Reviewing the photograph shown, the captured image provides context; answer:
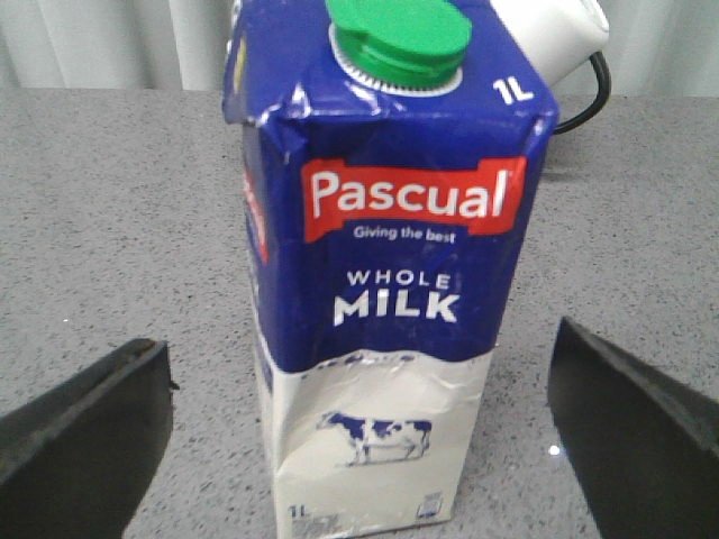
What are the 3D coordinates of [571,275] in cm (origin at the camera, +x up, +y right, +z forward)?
(-1.9, 13.9, 36.5)

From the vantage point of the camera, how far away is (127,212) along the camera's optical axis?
15.79 inches

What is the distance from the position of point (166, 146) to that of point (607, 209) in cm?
36.2

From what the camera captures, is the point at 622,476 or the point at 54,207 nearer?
the point at 622,476

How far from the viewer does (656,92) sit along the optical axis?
1.966 ft

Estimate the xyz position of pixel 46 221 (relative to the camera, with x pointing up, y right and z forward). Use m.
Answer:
(0.018, -0.218, 0.390)

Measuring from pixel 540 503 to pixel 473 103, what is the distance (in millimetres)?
197

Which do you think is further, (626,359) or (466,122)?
(466,122)

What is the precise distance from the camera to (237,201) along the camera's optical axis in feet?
1.37

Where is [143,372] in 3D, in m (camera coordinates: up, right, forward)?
(-0.021, -0.037, 0.095)

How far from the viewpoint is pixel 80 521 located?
0.240 ft

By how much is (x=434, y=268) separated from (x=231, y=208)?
0.29m

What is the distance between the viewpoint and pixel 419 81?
0.12 m

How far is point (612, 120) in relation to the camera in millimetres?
547

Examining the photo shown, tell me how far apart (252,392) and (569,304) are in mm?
197

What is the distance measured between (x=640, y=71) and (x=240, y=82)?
571 mm

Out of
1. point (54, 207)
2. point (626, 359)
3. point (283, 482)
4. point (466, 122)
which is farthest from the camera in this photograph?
point (54, 207)

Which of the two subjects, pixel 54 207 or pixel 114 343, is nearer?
pixel 114 343

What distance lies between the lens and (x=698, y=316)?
1.116 ft

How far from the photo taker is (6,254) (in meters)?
0.36

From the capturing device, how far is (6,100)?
533 mm

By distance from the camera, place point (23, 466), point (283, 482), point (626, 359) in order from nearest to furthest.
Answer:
1. point (23, 466)
2. point (626, 359)
3. point (283, 482)

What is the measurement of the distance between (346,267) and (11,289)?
0.935ft
